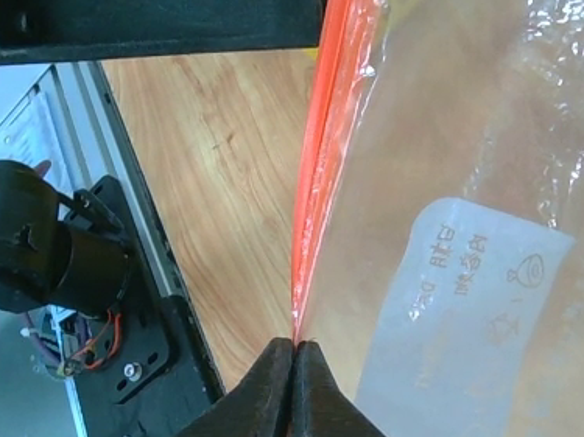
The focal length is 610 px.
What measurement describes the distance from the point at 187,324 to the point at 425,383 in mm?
191

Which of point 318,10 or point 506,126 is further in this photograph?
point 506,126

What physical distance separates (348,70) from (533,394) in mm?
213

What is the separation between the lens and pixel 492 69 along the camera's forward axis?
0.366 meters

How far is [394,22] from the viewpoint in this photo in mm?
400

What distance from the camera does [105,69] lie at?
2.053 ft

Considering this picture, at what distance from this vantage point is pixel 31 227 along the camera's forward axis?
0.396m

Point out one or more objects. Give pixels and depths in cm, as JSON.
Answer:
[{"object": "zipper", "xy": [329, 123], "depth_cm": 14.6}, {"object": "bag", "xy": [575, 218], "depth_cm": 30.7}]

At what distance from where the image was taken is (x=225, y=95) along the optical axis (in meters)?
0.504

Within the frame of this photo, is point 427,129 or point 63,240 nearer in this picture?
point 427,129

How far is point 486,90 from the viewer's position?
0.364m

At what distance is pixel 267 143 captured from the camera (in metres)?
0.457

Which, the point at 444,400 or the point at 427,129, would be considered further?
the point at 427,129

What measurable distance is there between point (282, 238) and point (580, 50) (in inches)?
8.41

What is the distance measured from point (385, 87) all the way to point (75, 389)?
335 mm

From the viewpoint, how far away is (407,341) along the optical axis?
0.334 metres

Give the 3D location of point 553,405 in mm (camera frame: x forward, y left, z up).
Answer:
(281, -127, -91)

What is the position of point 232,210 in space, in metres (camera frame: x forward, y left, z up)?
(0.454, 0.043, 0.005)
